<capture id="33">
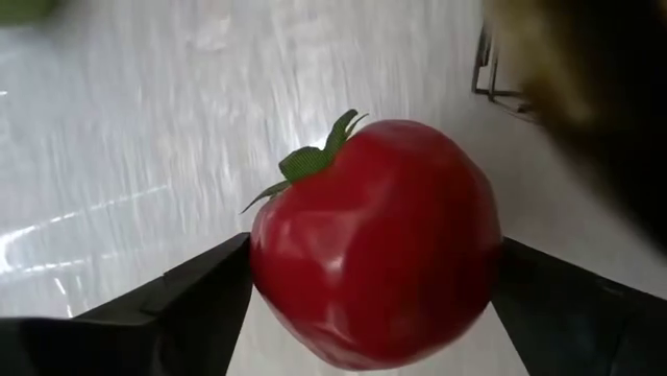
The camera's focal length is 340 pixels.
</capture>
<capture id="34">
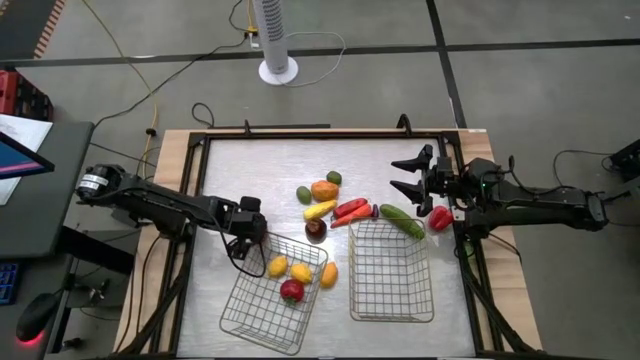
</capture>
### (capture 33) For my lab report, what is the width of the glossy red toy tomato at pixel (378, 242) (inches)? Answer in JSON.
{"estimate_in": 2.5}

